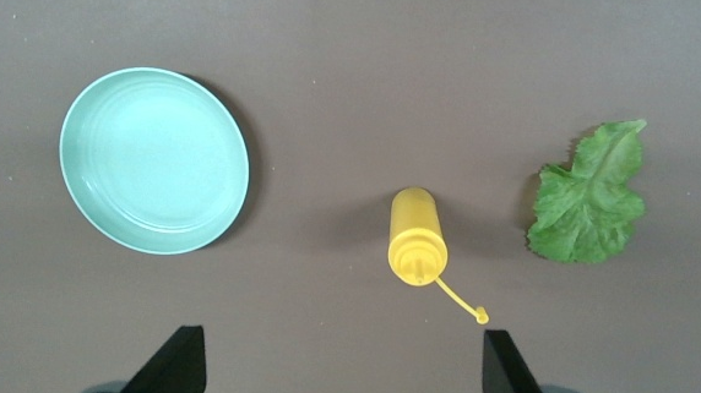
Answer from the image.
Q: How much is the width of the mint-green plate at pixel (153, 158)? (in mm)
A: 198 mm
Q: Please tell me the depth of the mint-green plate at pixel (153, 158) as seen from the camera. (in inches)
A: 19.9 in
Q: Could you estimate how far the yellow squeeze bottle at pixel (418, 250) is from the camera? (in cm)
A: 36.5 cm
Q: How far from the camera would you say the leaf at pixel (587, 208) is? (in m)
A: 0.498 m
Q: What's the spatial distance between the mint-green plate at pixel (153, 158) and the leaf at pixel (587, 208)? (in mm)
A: 465 mm
